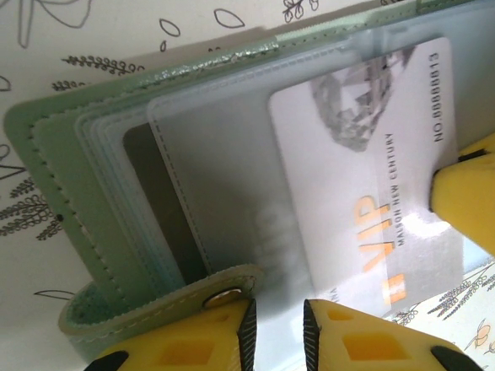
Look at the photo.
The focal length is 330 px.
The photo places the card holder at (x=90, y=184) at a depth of 6.7 centimetres.
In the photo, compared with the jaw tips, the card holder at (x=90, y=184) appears higher.
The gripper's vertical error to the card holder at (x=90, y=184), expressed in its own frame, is 4.4 centimetres up.
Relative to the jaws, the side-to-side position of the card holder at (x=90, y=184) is 3.9 centimetres to the left.
